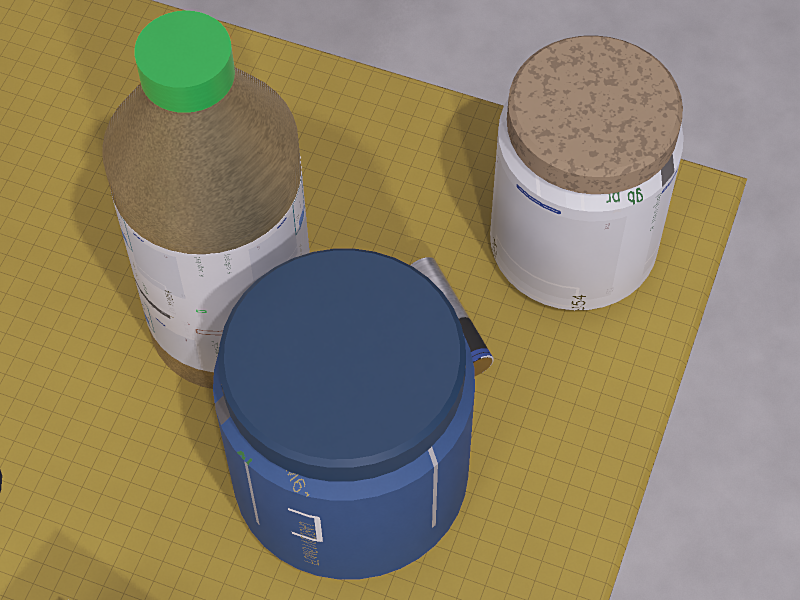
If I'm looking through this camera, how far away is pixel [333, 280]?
22.5 inches

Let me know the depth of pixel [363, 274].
22.5 inches

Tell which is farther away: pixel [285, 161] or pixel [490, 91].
pixel [490, 91]

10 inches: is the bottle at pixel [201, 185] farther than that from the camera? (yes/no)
yes

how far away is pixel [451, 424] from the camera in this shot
22.1 inches

